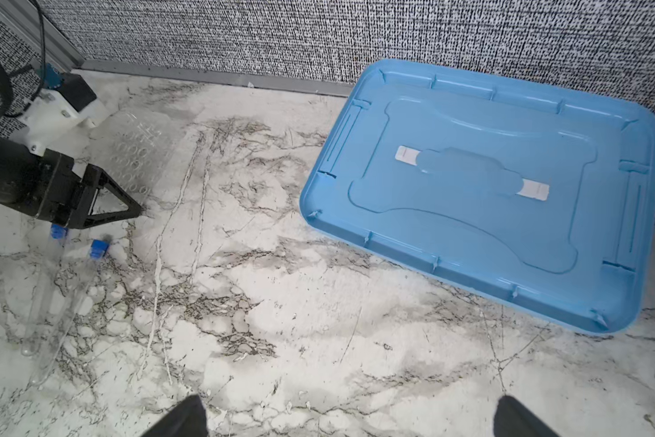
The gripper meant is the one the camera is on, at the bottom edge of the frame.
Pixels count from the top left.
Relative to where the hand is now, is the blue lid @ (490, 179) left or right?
The side of the gripper that the blue lid @ (490, 179) is on is the right.
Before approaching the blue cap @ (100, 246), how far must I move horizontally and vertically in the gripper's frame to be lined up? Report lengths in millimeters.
The sideways and vertical offset from the gripper's axis to the blue cap @ (100, 246) is 310 millimeters left and 87 millimeters down.
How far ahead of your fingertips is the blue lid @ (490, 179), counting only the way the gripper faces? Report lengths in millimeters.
The along-axis distance from the fingertips to the blue lid @ (490, 179) works out to 256 millimeters.
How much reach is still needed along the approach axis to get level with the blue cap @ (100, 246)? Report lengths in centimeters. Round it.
The approach depth from the fingertips to the blue cap @ (100, 246) is about 28 centimeters.
